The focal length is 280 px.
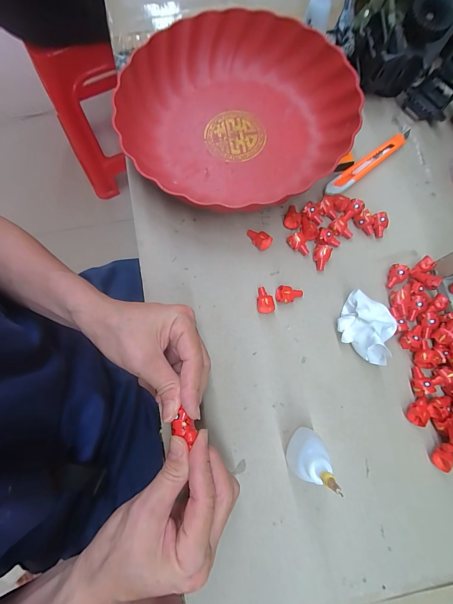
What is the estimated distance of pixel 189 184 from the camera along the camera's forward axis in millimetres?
316

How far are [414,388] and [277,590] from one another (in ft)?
0.665

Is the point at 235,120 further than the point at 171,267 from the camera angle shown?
Yes

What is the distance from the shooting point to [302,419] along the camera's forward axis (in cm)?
25.8

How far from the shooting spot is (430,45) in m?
0.297

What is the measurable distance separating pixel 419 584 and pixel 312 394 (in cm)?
16.3

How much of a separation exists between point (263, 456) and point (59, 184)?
123.7cm

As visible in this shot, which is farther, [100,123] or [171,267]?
[100,123]

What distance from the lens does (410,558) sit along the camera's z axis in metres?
0.231

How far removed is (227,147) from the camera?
32.7cm

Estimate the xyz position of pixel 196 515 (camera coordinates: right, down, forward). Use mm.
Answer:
(-19, 135, 179)

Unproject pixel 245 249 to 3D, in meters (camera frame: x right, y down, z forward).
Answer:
(0.020, -0.056, 0.302)

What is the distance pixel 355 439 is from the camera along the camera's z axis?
0.834 ft

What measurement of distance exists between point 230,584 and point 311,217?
337 mm

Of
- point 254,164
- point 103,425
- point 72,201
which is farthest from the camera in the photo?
point 72,201

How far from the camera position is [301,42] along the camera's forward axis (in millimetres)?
317

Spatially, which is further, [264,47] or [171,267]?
[264,47]

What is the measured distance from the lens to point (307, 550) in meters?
0.232

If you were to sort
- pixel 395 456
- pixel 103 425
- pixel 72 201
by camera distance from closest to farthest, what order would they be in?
pixel 395 456 < pixel 103 425 < pixel 72 201

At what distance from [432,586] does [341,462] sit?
0.362ft

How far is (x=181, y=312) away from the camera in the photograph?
22.5 cm

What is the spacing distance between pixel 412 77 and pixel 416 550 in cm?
46.8

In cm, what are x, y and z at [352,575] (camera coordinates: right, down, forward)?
(10.1, 22.1, 22.8)
